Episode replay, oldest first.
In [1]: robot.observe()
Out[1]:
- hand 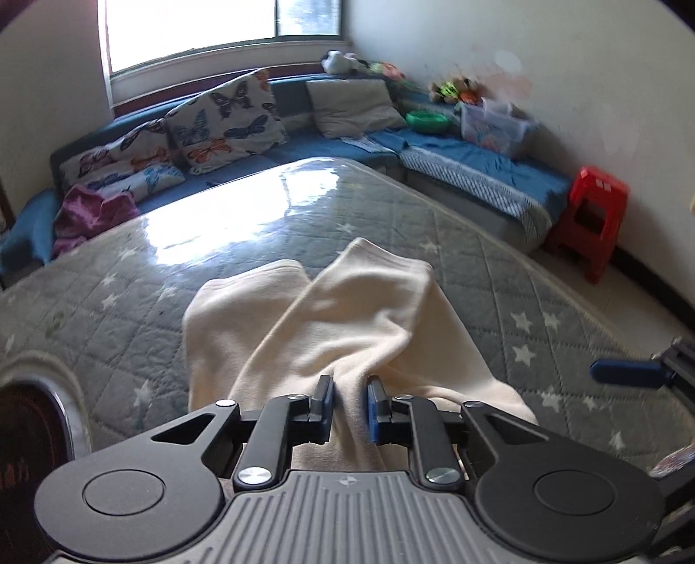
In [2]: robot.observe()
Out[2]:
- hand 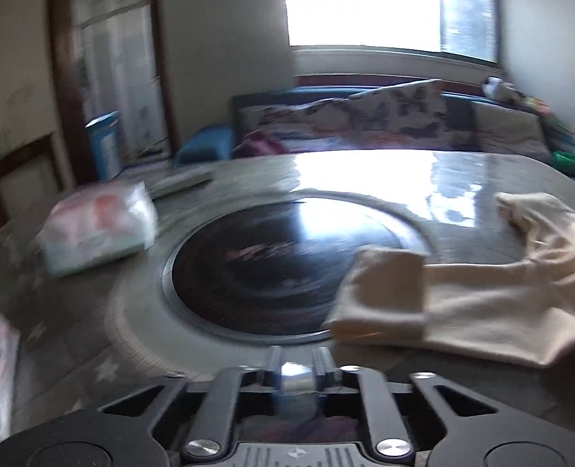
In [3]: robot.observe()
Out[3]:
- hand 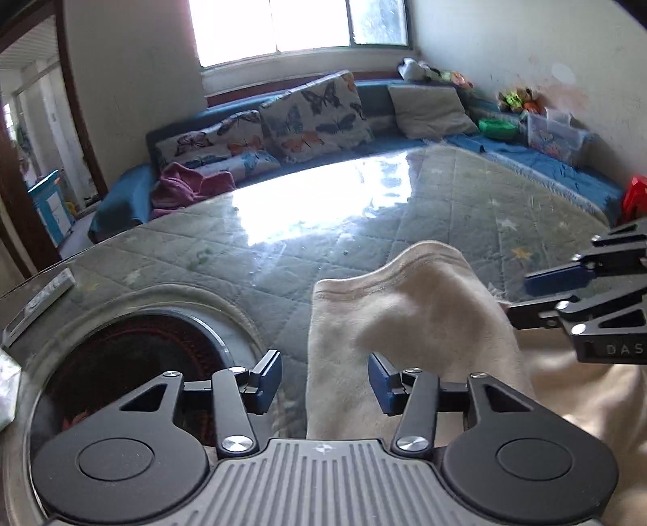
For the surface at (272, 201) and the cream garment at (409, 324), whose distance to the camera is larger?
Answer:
the surface at (272, 201)
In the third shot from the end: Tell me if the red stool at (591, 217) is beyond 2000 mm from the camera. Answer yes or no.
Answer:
no
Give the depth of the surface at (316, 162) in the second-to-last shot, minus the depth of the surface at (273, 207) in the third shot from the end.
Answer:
144 mm
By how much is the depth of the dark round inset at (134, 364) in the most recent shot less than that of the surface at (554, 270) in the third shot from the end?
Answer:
1205 mm
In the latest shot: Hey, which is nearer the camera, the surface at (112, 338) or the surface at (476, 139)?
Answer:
the surface at (112, 338)
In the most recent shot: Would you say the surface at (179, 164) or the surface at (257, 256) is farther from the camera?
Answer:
the surface at (179, 164)
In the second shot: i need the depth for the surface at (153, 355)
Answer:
201 mm
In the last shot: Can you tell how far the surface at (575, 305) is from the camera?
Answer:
121 mm
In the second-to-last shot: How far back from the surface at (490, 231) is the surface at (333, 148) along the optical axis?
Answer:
1319 mm
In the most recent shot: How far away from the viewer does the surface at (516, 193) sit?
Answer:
357 mm
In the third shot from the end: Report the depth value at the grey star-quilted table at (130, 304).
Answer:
275 mm
